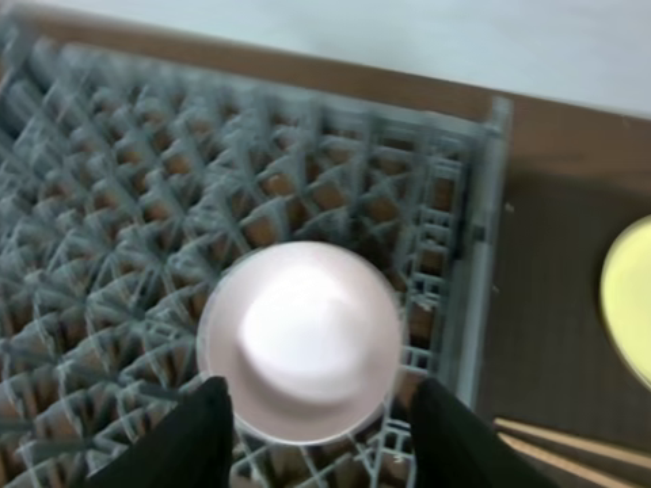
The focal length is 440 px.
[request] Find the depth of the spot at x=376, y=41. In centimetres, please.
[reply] 47.8
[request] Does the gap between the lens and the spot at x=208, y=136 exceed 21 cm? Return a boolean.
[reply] true
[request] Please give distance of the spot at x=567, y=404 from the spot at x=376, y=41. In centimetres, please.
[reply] 40.0
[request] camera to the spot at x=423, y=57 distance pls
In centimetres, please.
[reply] 48.3
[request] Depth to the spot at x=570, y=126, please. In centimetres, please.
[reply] 47.5
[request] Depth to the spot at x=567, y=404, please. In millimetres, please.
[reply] 365
